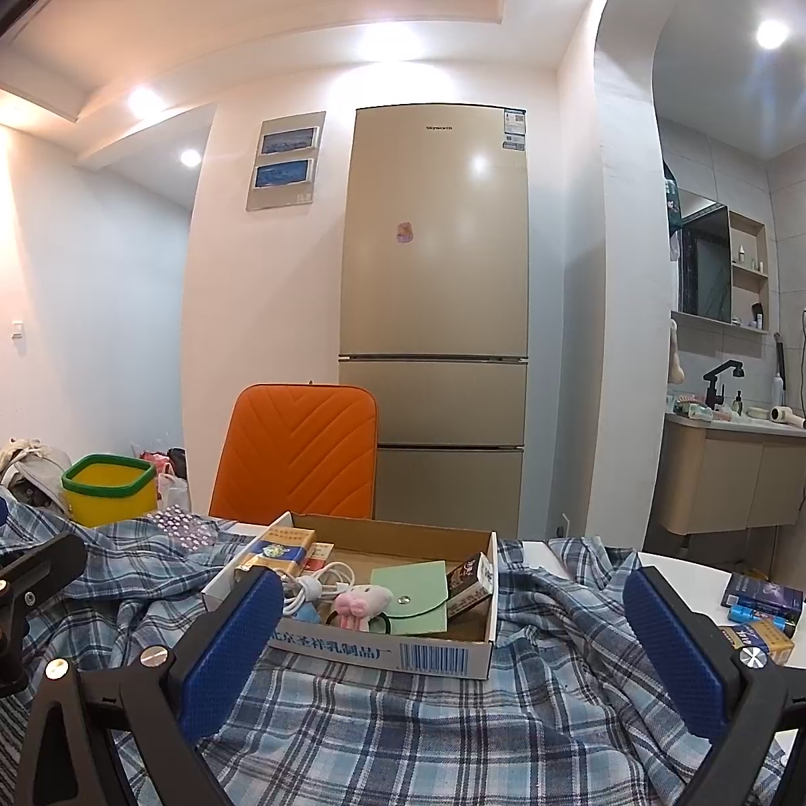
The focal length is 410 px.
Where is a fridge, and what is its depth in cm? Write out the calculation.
Pixel: (434, 290)
Endpoints: (340, 318), (527, 321)
Size in pixels = sqrt((527 - 340)^2 + (321 - 318)^2) = 187 px
Actual size: about 50.7 cm
Depth = focal length * actual size / size in pixels = 410 * 50.7 / 187 = 111.2 cm
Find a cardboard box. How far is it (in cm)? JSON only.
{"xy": [367, 546], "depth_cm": 44.6}
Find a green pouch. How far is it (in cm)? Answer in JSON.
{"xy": [419, 585], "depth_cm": 33.8}
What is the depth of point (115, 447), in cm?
231.3
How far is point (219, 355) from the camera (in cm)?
154.2
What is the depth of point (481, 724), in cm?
21.4
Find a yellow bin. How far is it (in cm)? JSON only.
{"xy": [108, 489], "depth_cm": 35.8}
